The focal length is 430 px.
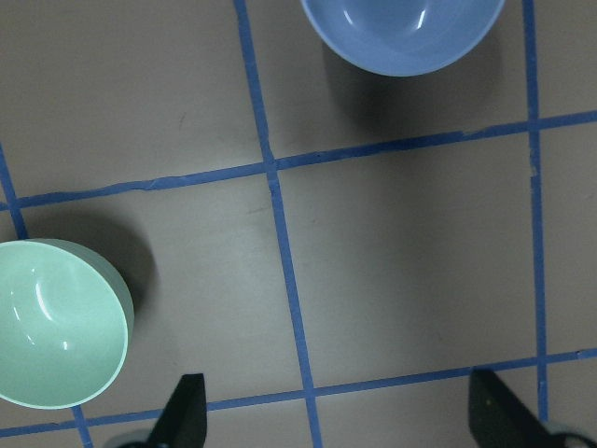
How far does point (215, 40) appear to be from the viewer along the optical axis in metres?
0.370

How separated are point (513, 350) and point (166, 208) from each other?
1.217 feet

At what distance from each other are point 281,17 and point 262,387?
353mm

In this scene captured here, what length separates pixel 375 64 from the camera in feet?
1.043

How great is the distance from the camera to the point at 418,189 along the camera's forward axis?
400 mm

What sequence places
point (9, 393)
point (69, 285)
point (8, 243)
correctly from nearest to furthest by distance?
point (8, 243), point (9, 393), point (69, 285)

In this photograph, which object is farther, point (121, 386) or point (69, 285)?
point (121, 386)

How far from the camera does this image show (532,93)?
0.382 m

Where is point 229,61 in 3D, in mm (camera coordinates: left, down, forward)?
(62, -142, 374)

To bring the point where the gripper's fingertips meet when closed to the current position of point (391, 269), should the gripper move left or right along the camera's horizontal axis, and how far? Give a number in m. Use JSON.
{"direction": "right", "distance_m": 0.075}

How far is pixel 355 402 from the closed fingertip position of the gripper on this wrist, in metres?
0.321

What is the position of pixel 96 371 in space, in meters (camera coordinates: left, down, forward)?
(0.182, 0.130, 0.386)

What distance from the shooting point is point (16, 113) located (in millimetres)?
382

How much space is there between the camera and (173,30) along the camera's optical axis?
1.207 feet

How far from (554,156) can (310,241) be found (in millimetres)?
237

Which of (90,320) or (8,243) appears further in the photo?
(90,320)

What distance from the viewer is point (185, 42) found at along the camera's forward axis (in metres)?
0.370

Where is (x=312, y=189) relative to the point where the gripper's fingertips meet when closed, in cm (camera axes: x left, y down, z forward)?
(0.2, -9.1, 23.9)

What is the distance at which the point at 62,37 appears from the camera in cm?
36.8

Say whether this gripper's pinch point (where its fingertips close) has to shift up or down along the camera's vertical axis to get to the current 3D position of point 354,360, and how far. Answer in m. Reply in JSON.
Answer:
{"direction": "down", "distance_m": 0.080}

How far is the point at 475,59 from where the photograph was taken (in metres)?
0.376

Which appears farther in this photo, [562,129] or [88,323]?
[88,323]

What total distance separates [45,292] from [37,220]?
0.226 feet

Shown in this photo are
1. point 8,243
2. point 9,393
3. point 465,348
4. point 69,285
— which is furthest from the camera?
point 465,348

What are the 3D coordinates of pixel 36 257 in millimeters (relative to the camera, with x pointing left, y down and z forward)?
(241, 29, 394)

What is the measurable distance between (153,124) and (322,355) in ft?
0.899

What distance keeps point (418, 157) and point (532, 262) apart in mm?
154
